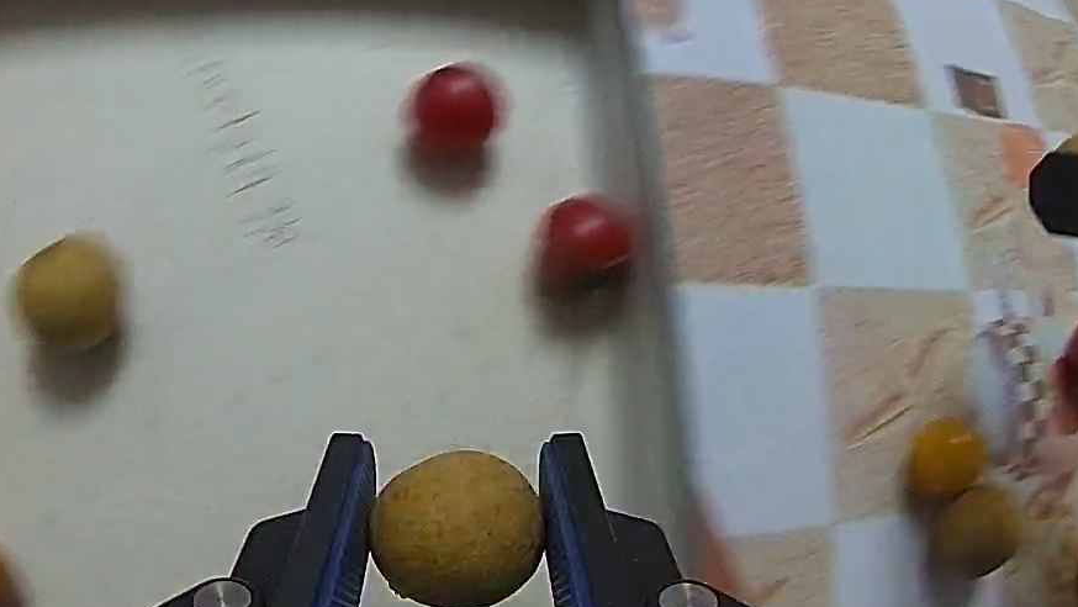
If the robot picked up the tan round fruit at (453, 534) and carried it over to the shallow white tray at (193, 83), would it move up or down in the image?
(A) down
(B) up

B

Looking at this image, is the red tomato at (453, 105) placed to the right or the left of the shallow white tray at (193, 83)?
(A) left
(B) right

B

With the gripper camera view in mind, would the red tomato at (453, 105) be narrower than 3.4 cm?
(A) Yes
(B) No

A

Left or right: which way does the tan round fruit at (453, 534) travel to reach the shallow white tray at (193, 83) in this shot?
(A) left
(B) right

A

Which way does the red tomato at (453, 105) have to go in the picture to reach the tan round fruit at (453, 534)? Up or down?
(A) up
(B) down

B

